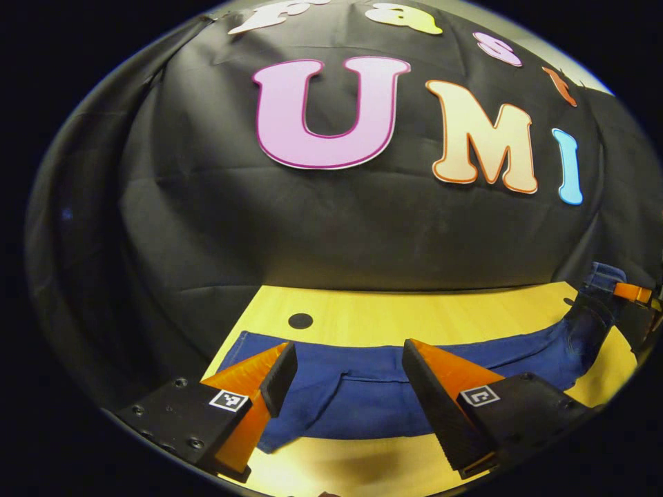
> How far off is the jeans seen at (x=376, y=386) from the worktop seen at (x=403, y=317)? [inches]
roughly 8.5 inches
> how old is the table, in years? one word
Unknown
> What's the depth of point (x=303, y=284) in this frame? [inches]
roughly 23.0 inches
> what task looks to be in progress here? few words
Handling or folding a garment
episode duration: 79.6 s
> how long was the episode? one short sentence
The episode lasted 79.6 s.
> What depth does the camera see the worktop seen at (x=403, y=317) at? [inches]
roughly 18.2 inches
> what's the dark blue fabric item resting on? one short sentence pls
It's lying on the light wooden table.
> Is the jeans seen at (x=376, y=386) less than 22 inches from the camera? Answer yes or no.
yes
